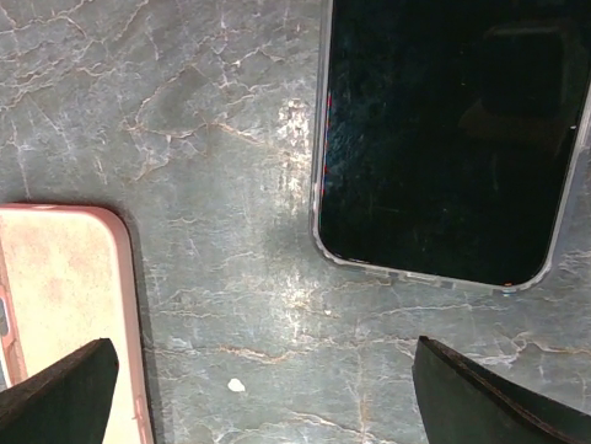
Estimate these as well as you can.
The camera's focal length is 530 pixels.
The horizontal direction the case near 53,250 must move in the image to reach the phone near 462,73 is right.
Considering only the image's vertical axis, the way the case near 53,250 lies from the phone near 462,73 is down.
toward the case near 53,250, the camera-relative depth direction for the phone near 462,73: farther
